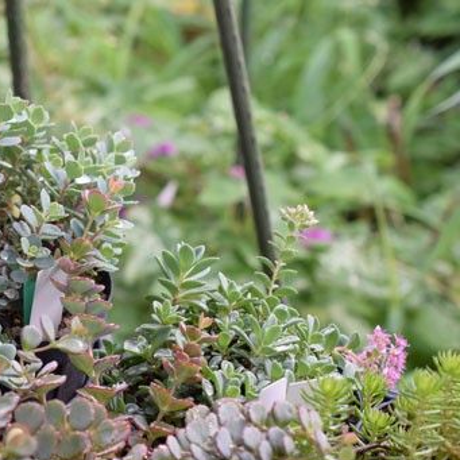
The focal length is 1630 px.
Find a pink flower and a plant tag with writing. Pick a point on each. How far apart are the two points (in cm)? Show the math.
Pink flower: pixel (383, 355), depth ≈ 95.5 cm
Plant tag with writing: pixel (47, 302), depth ≈ 96.1 cm
Gap in the image plane ≈ 19.9 cm
Depth gap = 96.1 - 95.5 = 0.6 cm
Distance = √(gap in the image plane² + depth gap²) = √(19.9² + 0.6²) = 19.9 cm
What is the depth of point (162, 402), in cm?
91.0
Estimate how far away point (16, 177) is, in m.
1.060
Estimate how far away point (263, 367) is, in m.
0.961
